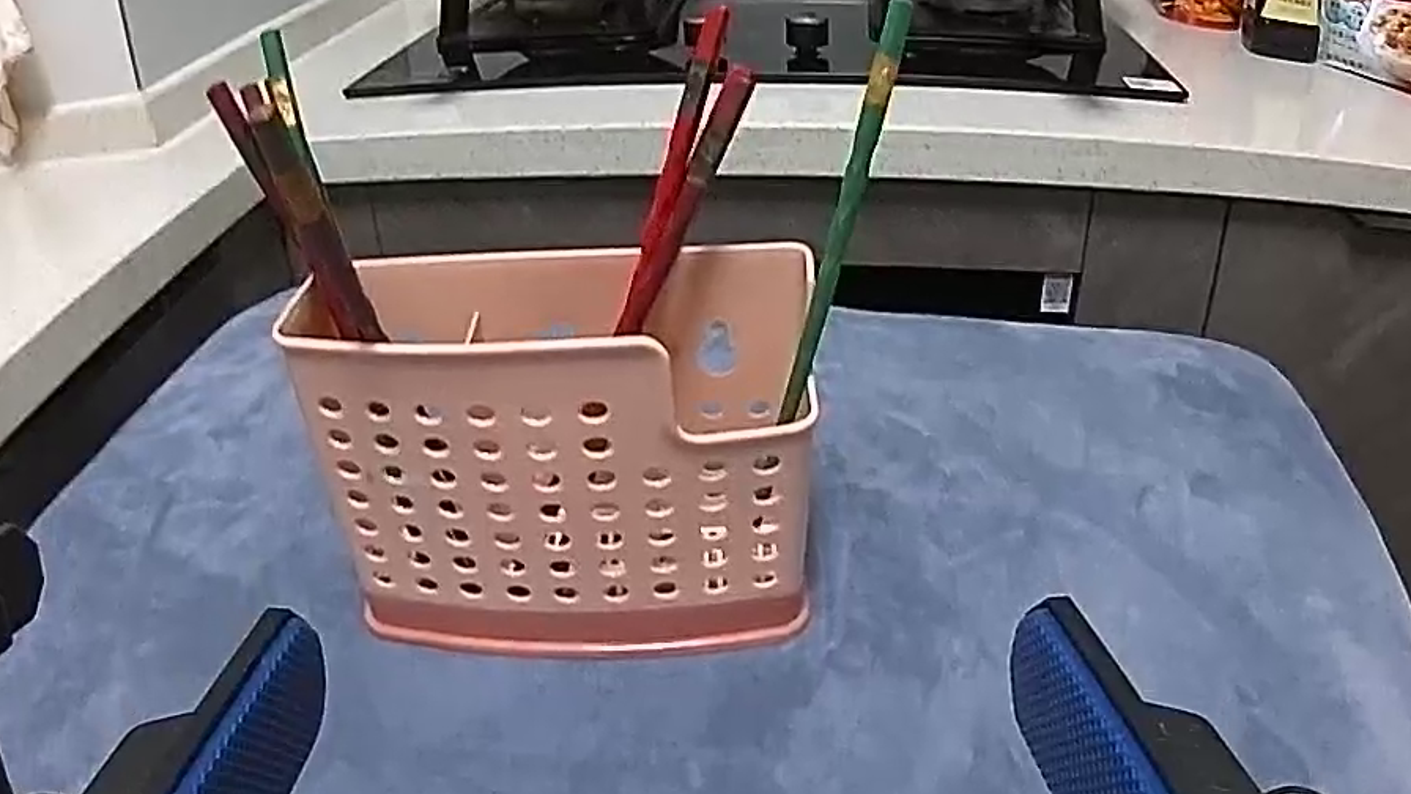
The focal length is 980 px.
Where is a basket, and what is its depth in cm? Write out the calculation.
Pixel: (537, 487)
Opposite edges: (322, 462), (809, 444)
Size in the image = √((809 - 322)² + (462 - 444)²) = 487 px
Real size ≈ 17.6 cm
Depth = focal length · real size / size in the image = 980 · 17.6 / 487 = 35.4 cm
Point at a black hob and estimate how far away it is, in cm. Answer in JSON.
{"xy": [616, 25], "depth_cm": 93.6}
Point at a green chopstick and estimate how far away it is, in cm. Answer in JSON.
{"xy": [896, 18], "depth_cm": 31.1}
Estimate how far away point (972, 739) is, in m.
0.330
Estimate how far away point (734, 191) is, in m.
0.740
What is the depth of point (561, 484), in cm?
33.4
